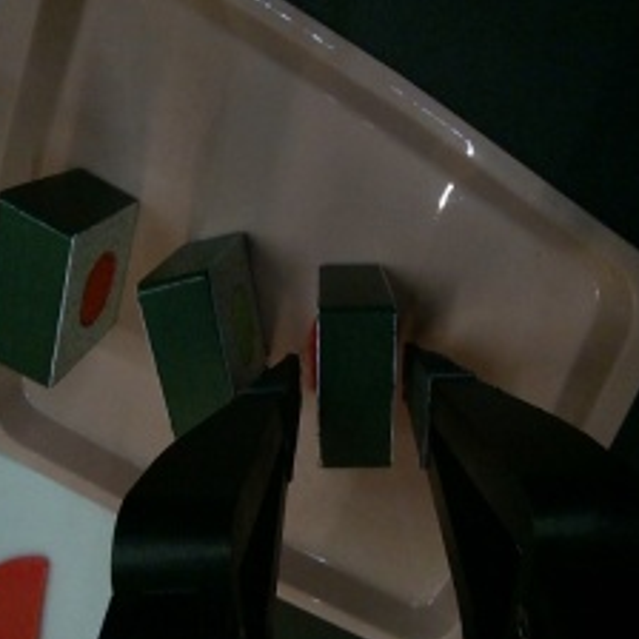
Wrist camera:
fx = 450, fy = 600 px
(1) If you measured straight from the plate @ (506, 212) to the spot at pixel (400, 209) with a ruler, what would you get?
Solution: They're about 34 mm apart.
(2) how far is it the spot at pixel (543, 369) to the spot at pixel (360, 195)
Solution: Roughly 80 mm.
(3) Camera-to-plate @ (506, 212) range?
Solution: Maybe 140 mm.
(4) Please tell me the depth of the spot at pixel (335, 320) as seen from the camera.
Solution: Maybe 116 mm.
(5) Work out how far the spot at pixel (338, 532) is from the camera's viewpoint.
Solution: About 183 mm from the camera.
